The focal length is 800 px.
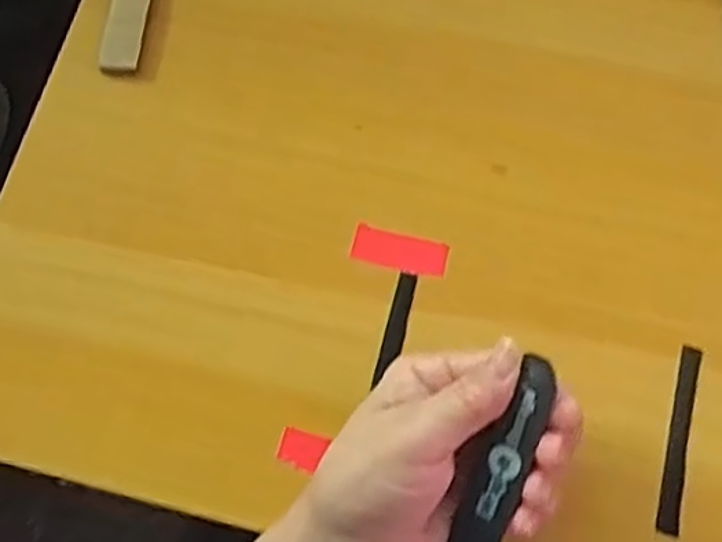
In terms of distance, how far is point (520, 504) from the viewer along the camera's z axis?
0.34 m

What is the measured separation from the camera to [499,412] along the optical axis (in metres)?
0.34

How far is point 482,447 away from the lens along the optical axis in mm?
344

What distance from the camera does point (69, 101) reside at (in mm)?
435

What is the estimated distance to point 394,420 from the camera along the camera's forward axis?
1.127 feet

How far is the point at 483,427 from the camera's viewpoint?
0.34m

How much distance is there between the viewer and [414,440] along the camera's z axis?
334 mm

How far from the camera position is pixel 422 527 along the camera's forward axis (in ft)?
1.14

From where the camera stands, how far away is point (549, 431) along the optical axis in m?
0.33
